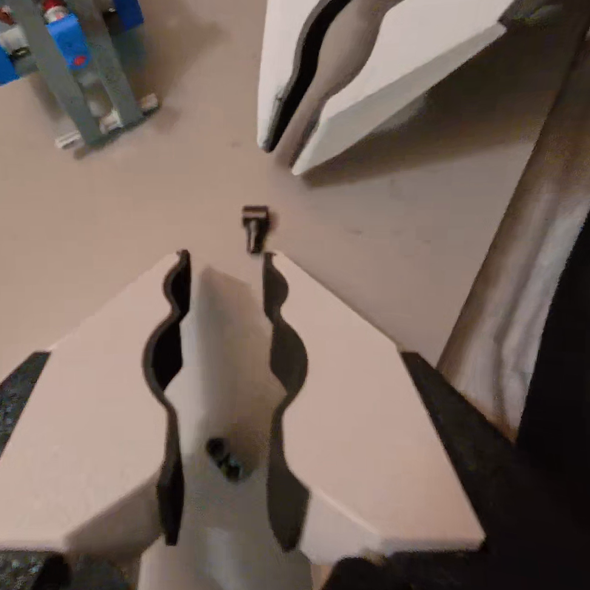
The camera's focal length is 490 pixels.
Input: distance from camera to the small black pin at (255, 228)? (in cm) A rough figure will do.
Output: 16 centimetres
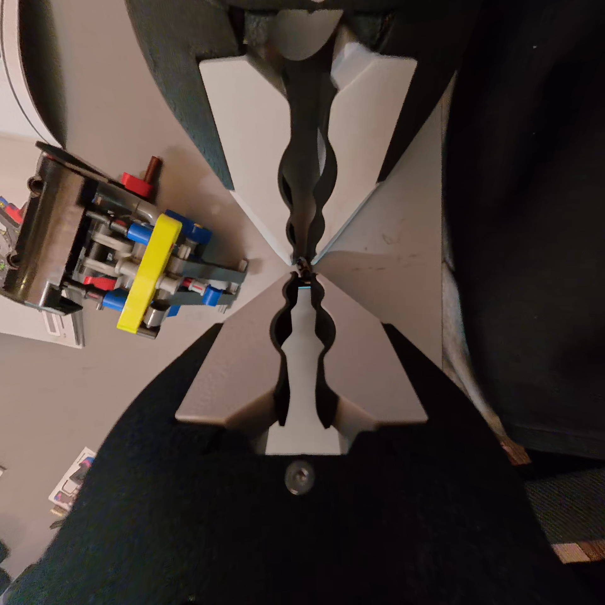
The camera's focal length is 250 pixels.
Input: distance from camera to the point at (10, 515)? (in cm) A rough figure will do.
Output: 25 centimetres
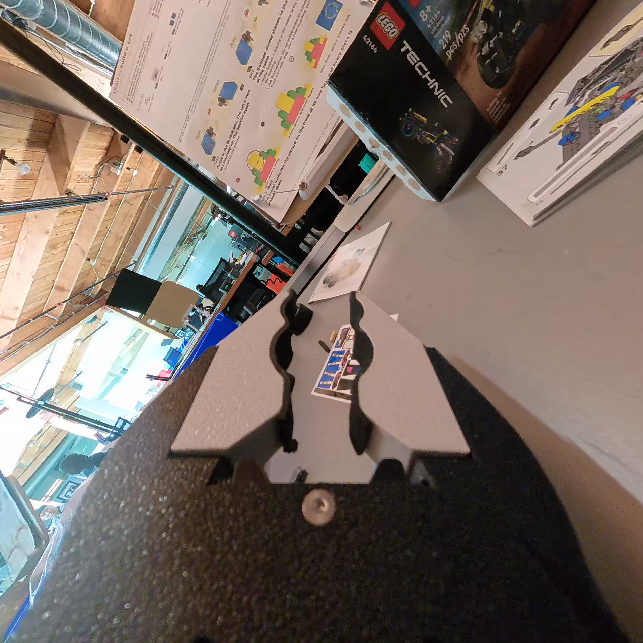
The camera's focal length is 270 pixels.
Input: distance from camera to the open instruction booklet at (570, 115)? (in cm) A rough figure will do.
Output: 17 centimetres
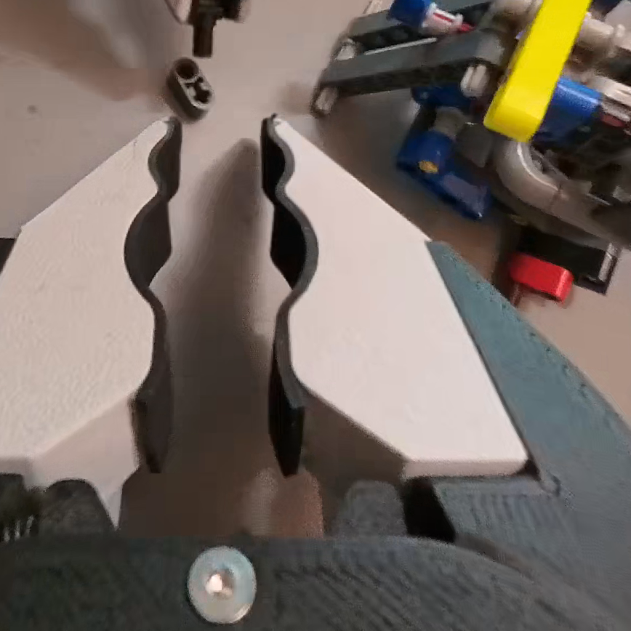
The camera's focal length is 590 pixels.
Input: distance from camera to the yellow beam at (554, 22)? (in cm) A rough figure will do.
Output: 11 centimetres
